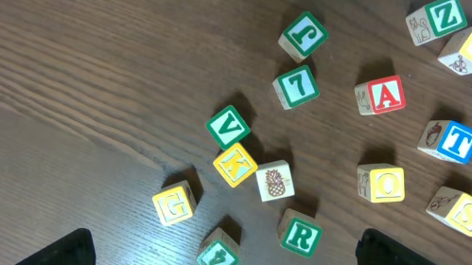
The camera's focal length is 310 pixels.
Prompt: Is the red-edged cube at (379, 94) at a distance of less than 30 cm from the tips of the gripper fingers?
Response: yes

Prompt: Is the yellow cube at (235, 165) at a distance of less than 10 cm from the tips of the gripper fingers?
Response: no

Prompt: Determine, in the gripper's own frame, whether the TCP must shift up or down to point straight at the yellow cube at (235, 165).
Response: down

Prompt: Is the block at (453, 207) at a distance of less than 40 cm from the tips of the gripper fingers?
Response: yes

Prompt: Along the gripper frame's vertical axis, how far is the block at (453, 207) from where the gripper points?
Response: 10.3 cm down

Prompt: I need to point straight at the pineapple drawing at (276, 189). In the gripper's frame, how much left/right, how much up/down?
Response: 4.8 cm to the right / 9.0 cm down

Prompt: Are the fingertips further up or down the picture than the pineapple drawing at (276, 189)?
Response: down

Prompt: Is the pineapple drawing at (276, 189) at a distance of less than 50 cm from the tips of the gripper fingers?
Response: yes

